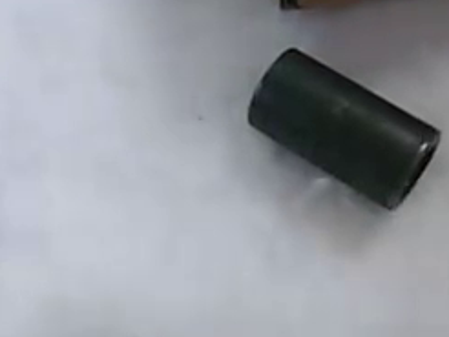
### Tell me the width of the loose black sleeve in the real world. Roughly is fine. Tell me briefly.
Probably around 0.02 metres.

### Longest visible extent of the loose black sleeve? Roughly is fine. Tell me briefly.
around 0.04 metres

